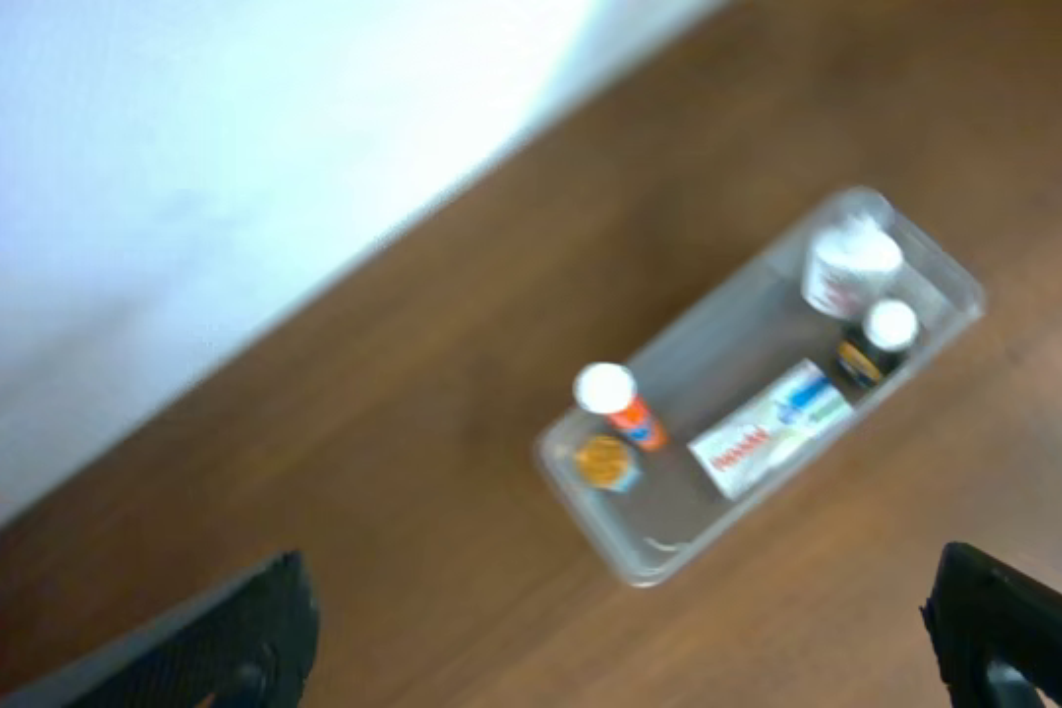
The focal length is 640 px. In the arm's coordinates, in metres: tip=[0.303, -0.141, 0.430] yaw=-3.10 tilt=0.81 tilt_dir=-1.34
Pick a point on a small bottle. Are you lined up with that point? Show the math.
Small bottle: pixel (874, 347)
Where the gripper would land, going straight down: (734, 581)
Offset right in the image ≈ 0.108 m
Offset up in the image ≈ 0.157 m
Image right, in the arm's axes = (cos(yaw), sin(yaw)) = (cos(-3.10), sin(-3.10)) = (-0.999, -0.042)
Image up, in the arm's axes = (-sin(yaw), cos(yaw)) = (0.042, -0.999)
Move = offset right × image right + offset up × image up = 0.108 × (-0.999, -0.042) + 0.157 × (0.042, -0.999) = (-0.101, -0.161) m
Goal = tip + move = (0.303, -0.141) + (-0.101, -0.161) = (0.202, -0.302) m
Length of the move = √((-0.101)² + (-0.161)²) = 0.190 m
Lined up (within 0.02 m)? 0.190 ≥ 0.02, so no
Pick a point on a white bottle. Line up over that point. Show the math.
White bottle: pixel (856, 254)
Where the gripper would land, going straight down: (734, 581)
Offset right in the image ≈ 0.101 m
Offset up in the image ≈ 0.224 m
Image right, in the arm's axes = (cos(yaw), sin(yaw)) = (cos(-3.10), sin(-3.10)) = (-0.999, -0.042)
Image up, in the arm's axes = (-sin(yaw), cos(yaw)) = (0.042, -0.999)
Move = offset right × image right + offset up × image up = 0.101 × (-0.999, -0.042) + 0.224 × (0.042, -0.999) = (-0.091, -0.228) m
Goal = tip + move = (0.303, -0.141) + (-0.091, -0.228) = (0.212, -0.369) m
Length of the move = √((-0.091)² + (-0.228)²) = 0.245 m
Lined up to begin with (within 0.02 m)? 0.245 ≥ 0.02, so no
